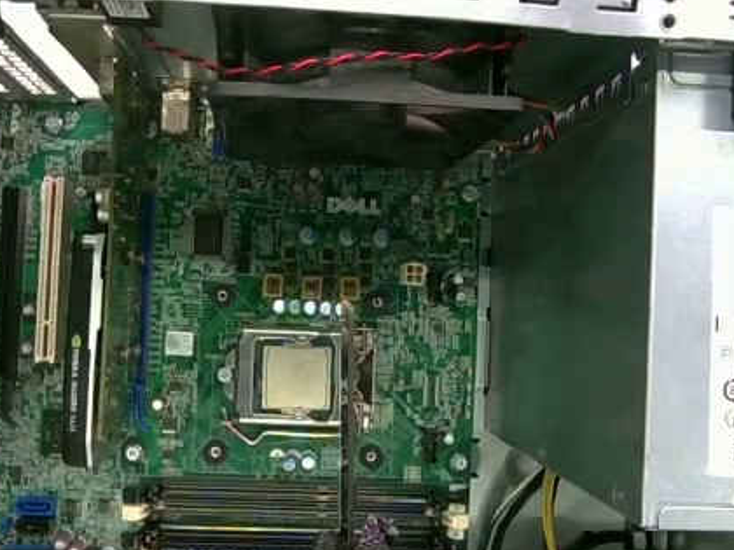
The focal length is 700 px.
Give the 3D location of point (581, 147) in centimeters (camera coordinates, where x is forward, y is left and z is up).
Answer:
(26.0, -7.7, 4.6)

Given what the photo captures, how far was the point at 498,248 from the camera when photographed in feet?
1.139

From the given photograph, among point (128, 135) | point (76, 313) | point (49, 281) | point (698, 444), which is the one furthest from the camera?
point (49, 281)

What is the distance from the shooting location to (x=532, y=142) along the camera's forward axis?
307mm

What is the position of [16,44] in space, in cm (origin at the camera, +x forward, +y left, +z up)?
(24.6, 12.9, 8.5)

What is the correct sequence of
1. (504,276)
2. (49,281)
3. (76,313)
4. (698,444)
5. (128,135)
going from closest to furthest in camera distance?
(698,444) < (76,313) < (128,135) < (49,281) < (504,276)

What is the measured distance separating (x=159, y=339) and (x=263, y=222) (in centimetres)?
7.5

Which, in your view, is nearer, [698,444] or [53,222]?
[698,444]

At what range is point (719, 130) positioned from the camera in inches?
8.39

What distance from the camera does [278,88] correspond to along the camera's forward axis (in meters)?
0.194

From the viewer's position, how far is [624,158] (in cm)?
22.7

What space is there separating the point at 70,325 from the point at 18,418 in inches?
3.70

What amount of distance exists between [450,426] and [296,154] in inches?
6.14

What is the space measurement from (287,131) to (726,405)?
0.162 meters

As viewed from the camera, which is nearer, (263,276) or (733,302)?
(733,302)

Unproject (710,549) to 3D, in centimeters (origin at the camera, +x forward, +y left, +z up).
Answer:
(33.2, -15.9, -12.8)

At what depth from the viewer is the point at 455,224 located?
1.140 feet

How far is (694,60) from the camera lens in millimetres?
212

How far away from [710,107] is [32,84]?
0.867ft

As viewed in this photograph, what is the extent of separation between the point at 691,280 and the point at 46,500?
11.10 inches

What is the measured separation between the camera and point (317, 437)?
33.4cm

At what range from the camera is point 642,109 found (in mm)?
218

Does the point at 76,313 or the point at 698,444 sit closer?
the point at 698,444
